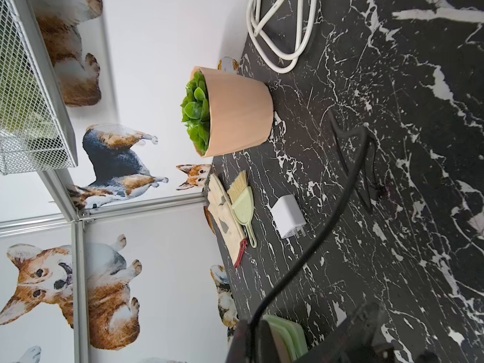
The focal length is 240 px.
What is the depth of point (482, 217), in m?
0.188
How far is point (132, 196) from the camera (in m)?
0.825
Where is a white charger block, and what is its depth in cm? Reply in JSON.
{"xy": [289, 219], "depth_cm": 38.0}
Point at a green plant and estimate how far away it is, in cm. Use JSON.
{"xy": [195, 102], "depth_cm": 34.9}
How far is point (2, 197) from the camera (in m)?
0.640
